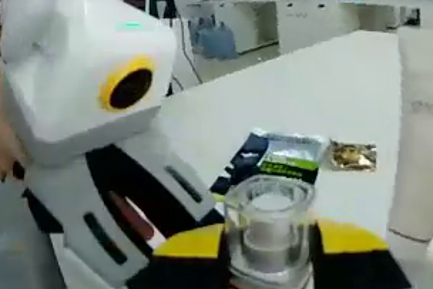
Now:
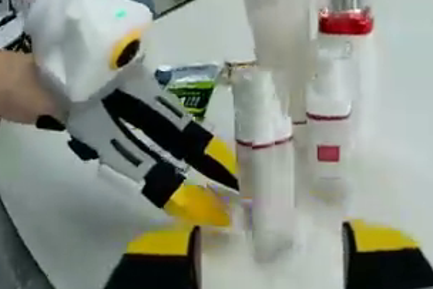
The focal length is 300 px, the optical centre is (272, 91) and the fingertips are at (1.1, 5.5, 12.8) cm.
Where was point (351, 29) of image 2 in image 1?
out of view
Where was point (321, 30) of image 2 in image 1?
out of view
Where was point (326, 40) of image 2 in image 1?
out of view
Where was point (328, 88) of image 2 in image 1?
out of view
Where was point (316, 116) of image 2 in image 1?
out of view
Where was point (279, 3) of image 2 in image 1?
out of view
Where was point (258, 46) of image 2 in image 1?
[407, 160]
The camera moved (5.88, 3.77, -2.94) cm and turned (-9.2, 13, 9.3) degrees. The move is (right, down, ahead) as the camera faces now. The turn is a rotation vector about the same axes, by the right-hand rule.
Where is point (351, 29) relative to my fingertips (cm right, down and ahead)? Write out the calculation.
Match in image 1: out of view, so can't triangulate
Depth ≈ 18.6 cm
Right of the camera ≈ 5.1 cm
Down from the camera ≈ -4.1 cm
From the fingertips = (right, down, depth) − fingertips = (5.1, -4.1, 18.6) − (1.1, 5.5, 12.8) = (4.0, -9.6, 5.8) cm
Between the fingers? no
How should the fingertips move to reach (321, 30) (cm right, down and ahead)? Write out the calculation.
Match in image 1: out of view, so can't triangulate
Depth ≈ 19.7 cm
Right of the camera = (x − centre x) × depth / focal length = (321 − 272) × 19.7 / 300 = 3.2 cm
Down from the camera = (y − centre y) × depth / focal length = (30 − 91) × 19.7 / 300 = -4.0 cm
From the fingertips = (right, down, depth) − fingertips = (3.2, -4.0, 19.7) − (1.1, 5.5, 12.8) = (2.1, -9.5, 6.9) cm
Between the fingers? no
